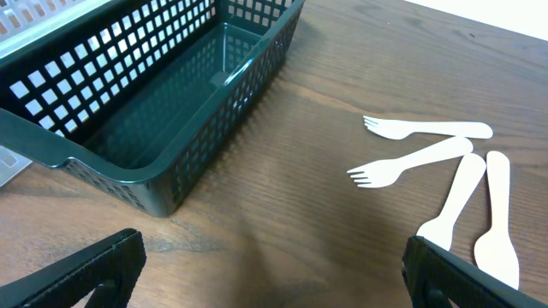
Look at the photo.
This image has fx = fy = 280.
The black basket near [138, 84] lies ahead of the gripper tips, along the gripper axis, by 20.5cm.
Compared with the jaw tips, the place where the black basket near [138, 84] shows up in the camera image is higher.
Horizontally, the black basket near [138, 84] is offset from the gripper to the left.
